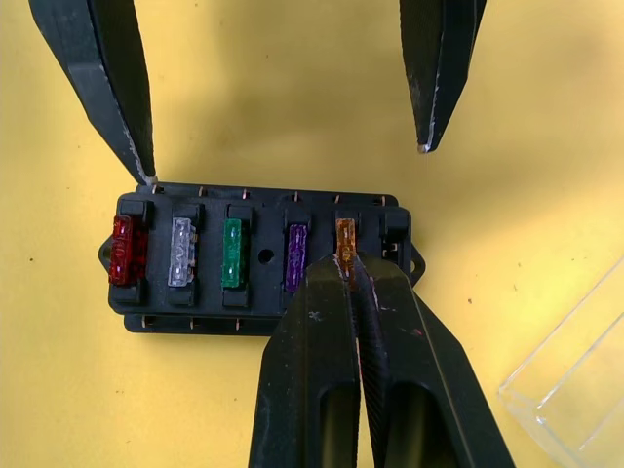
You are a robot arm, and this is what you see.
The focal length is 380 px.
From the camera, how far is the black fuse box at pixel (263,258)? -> 12.3 cm
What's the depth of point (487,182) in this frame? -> 15.3 cm
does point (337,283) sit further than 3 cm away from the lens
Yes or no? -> Yes
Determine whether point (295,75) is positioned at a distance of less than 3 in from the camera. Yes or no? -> No
